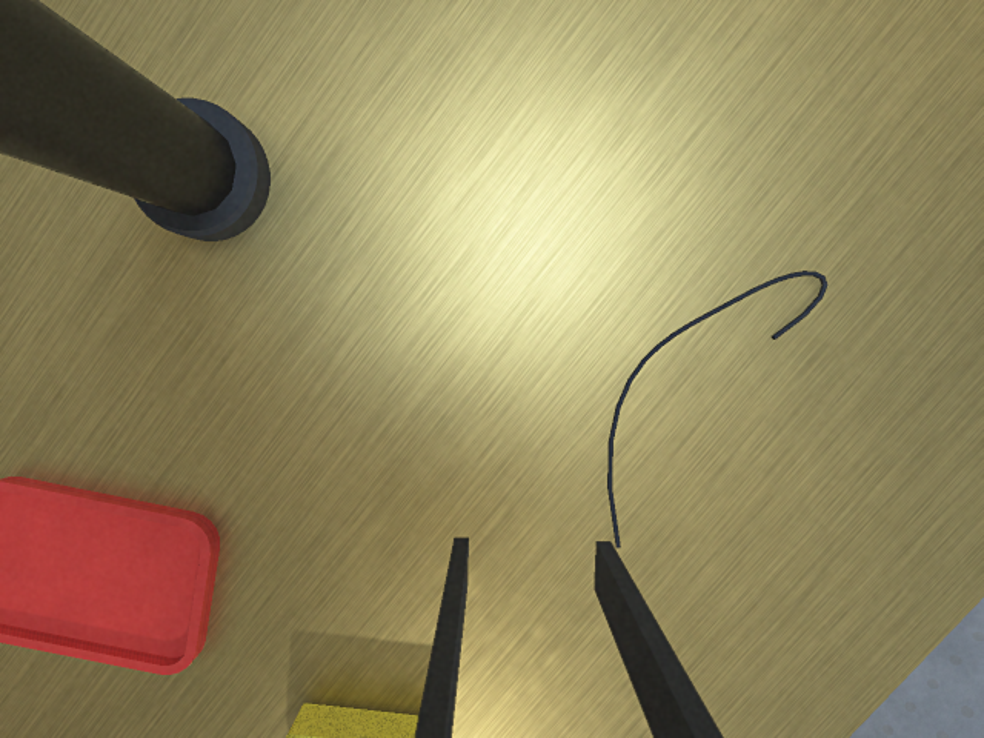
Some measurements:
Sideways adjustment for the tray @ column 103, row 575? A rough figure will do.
31 cm left.
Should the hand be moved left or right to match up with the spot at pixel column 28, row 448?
Left.
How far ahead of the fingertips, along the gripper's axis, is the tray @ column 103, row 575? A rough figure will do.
23 cm.
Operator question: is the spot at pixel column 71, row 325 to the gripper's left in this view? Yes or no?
Yes.
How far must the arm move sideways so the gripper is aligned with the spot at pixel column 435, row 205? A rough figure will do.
5 cm left.
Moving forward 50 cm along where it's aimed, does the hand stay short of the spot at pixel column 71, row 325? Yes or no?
No.
